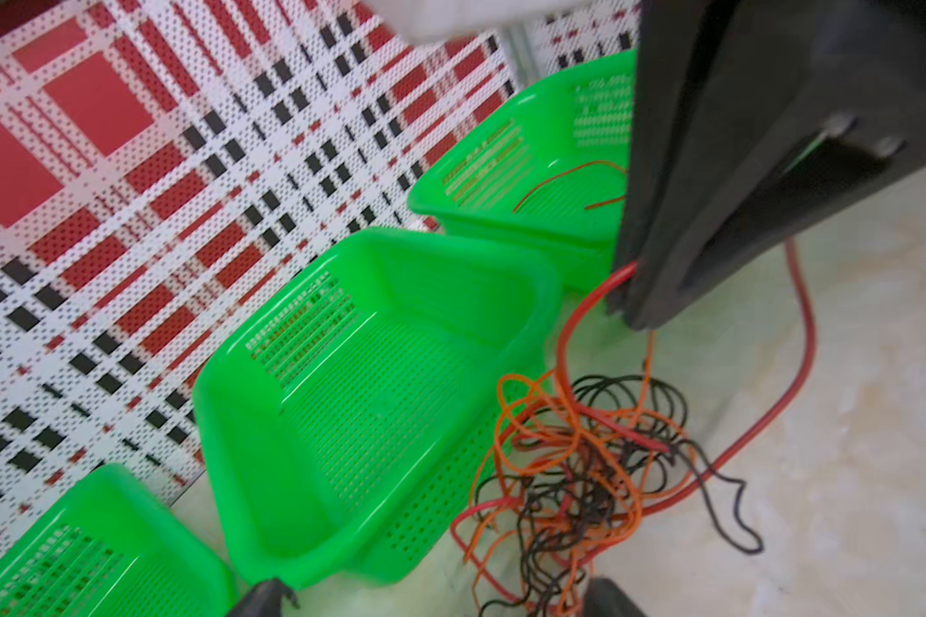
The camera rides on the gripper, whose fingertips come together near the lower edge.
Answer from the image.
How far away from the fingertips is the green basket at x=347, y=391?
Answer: 403 mm
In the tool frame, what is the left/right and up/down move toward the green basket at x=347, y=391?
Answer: left 91 mm, then down 165 mm
